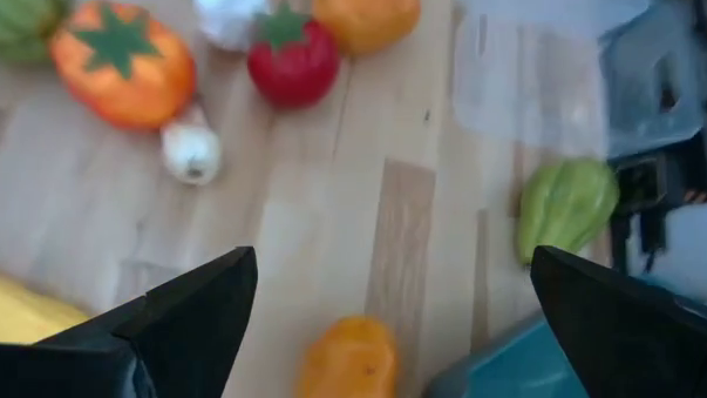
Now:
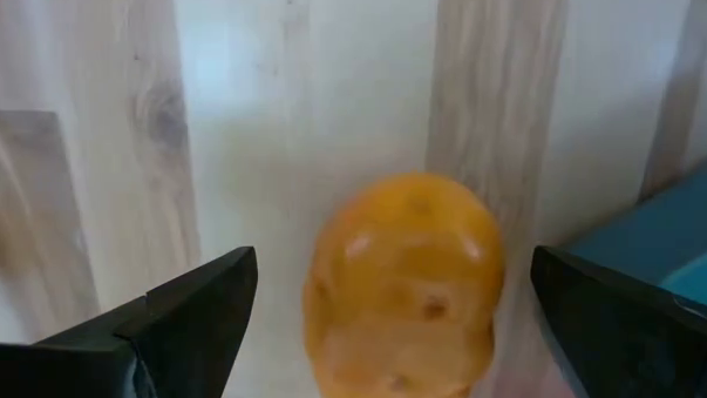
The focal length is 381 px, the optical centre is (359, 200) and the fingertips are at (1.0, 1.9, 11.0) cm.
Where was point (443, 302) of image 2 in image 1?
[374, 366]
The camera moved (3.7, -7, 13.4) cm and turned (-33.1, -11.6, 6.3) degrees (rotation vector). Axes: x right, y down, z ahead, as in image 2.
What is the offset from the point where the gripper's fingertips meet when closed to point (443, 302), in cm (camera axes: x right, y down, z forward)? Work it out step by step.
Match in image 1: (374, 366)
Lens distortion: small
Without the rotation = (374, 366) rotated by (33.1, 11.6, -6.3) degrees = (457, 130)
Disparity in y = 130 - 302 = -172 px
Pixels from centre = 130 - 200 = -70 px
Depth = (focal length · move down - pixels from centre · move ahead) / disparity = (381 · (-7) - (-70) · 13.4) / (-172) = (-2667 - (-938)) / (-172) = -1729 / (-172) = 10.1 cm
Right of the camera = (x - centre x) · depth / focal length = (443 - 359) · 10.1 / 381 = 2.2 cm
Down from the camera = (y - centre y) · depth / focal length = (302 - 200) · 10.1 / 381 = 2.7 cm
From the fingertips = (right, down, depth) - fingertips = (2.2, 2.7, 10.1) - (1.0, 1.9, 11.0) = (1.2, 0.8, -0.9) cm
Between the fingers? yes
